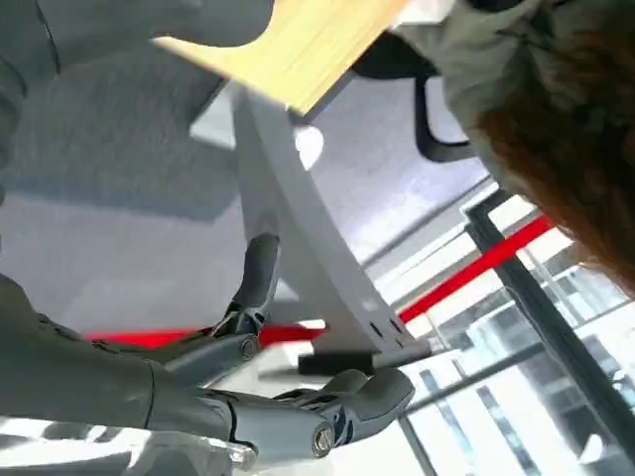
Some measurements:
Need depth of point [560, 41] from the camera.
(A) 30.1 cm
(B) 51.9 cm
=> B
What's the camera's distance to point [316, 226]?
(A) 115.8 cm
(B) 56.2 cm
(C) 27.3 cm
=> A
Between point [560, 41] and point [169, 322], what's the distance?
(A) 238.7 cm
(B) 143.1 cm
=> A
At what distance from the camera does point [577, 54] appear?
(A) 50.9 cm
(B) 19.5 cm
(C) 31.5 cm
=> A
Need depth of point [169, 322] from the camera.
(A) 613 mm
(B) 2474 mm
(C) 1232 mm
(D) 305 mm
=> B
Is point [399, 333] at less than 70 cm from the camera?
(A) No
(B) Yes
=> A
